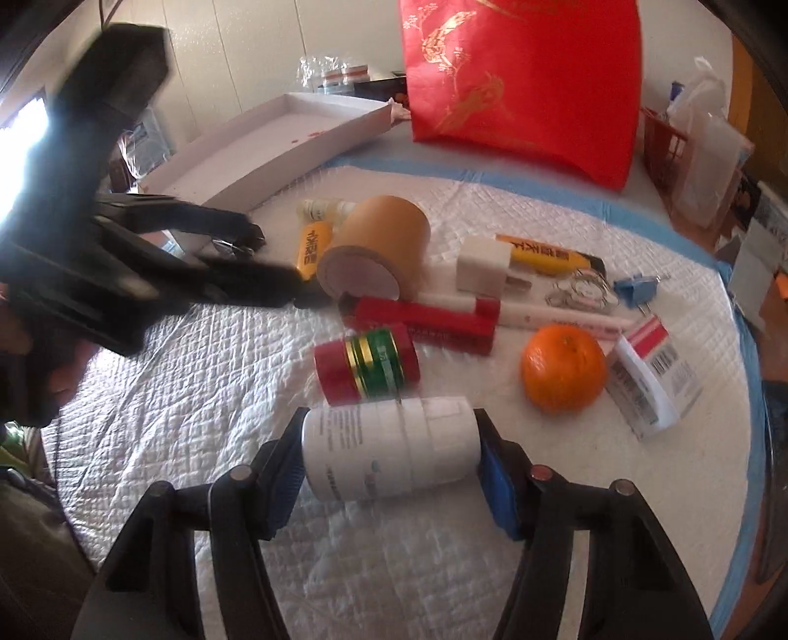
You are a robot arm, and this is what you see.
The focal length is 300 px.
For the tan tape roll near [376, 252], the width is 4.5 centimetres.
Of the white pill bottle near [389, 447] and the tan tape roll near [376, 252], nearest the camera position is the white pill bottle.
